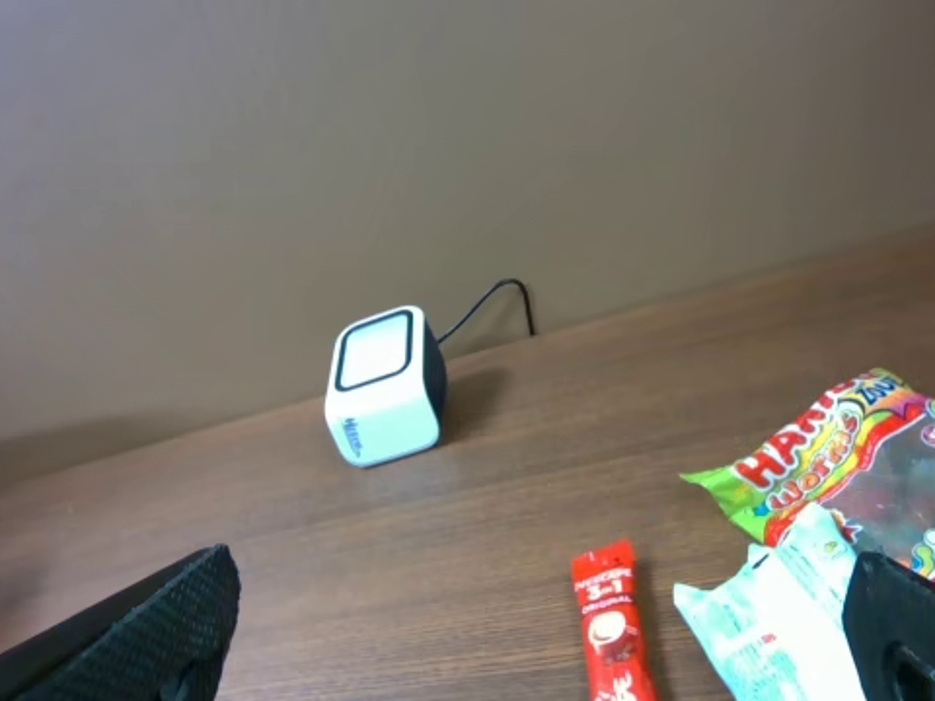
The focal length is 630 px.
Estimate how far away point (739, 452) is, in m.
0.390
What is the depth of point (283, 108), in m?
0.566
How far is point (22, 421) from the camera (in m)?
0.784
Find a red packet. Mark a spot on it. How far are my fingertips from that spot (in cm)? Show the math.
Where the fingertips would meet: pixel (539, 581), depth ≈ 9.5 cm
Red packet: pixel (606, 565), depth ≈ 32.6 cm
Forward = object depth - fingertip depth = 32.6 - 9.5 = 23.1 cm
Right of the fingertips ≈ 3.4 cm
Down from the fingertips ≈ 7.7 cm
Total distance = sqrt(forward^2 + right^2 + down^2) = sqrt(23.1^2 + 3.4^2 + 7.7^2) = 24.6 cm
